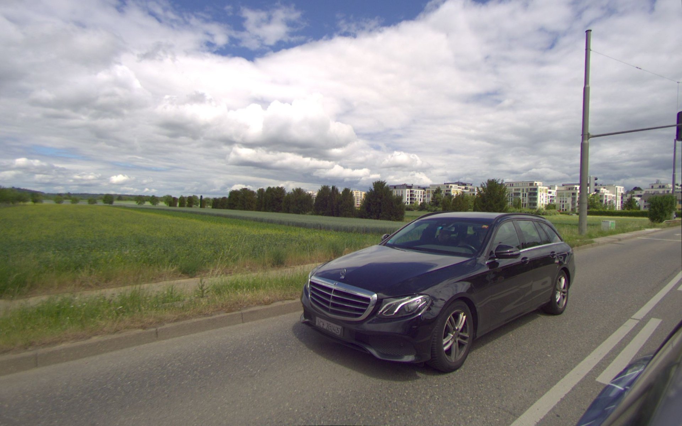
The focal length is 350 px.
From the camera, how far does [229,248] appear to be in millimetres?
13655

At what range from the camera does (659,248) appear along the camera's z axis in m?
14.2

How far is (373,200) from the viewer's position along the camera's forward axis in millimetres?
47775

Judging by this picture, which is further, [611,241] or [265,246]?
[611,241]

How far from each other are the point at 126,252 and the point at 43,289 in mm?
2462

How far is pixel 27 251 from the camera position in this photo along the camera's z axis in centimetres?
1154

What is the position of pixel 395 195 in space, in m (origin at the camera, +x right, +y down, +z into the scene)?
(7.79, -1.76, 46.61)

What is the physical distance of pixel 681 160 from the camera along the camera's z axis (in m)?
45.3

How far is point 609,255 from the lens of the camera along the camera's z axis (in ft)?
38.9

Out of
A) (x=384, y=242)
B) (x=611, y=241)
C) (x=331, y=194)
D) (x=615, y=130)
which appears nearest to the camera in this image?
(x=384, y=242)

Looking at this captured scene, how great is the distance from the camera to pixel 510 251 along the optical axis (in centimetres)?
402

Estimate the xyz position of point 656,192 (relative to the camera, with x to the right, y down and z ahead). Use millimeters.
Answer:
(37556, -1802, 41315)

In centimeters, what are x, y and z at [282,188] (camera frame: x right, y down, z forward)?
(-1075, -394, 7083)

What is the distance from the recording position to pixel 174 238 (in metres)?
17.0

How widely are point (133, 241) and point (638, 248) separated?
20.6m

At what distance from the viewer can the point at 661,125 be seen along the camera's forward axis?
54.8 ft

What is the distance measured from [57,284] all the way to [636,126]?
24.2 m

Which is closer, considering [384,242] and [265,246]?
[384,242]

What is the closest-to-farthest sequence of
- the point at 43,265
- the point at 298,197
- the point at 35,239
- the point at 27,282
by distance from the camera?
the point at 27,282
the point at 43,265
the point at 35,239
the point at 298,197

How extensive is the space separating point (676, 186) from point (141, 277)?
2398 inches

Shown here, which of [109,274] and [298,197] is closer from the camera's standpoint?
[109,274]

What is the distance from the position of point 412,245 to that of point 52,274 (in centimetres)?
979

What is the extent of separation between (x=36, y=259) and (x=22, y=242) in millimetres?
4921
